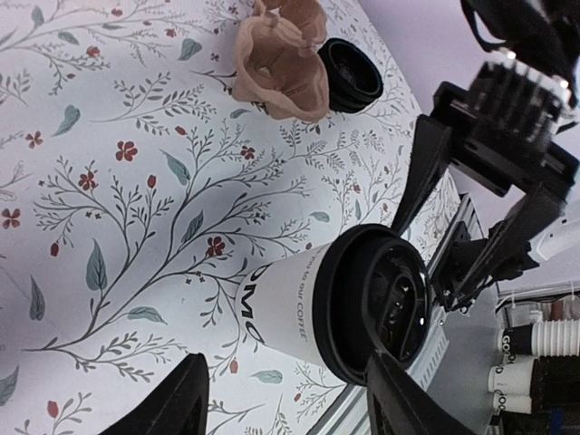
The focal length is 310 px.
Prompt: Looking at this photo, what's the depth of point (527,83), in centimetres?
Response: About 7 cm

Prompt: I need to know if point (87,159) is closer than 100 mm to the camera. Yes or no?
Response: No

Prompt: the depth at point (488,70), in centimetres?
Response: About 8 cm

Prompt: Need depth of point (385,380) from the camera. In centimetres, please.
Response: About 8 cm

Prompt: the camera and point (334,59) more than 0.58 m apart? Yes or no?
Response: No

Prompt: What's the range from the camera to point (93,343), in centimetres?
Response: About 15 cm

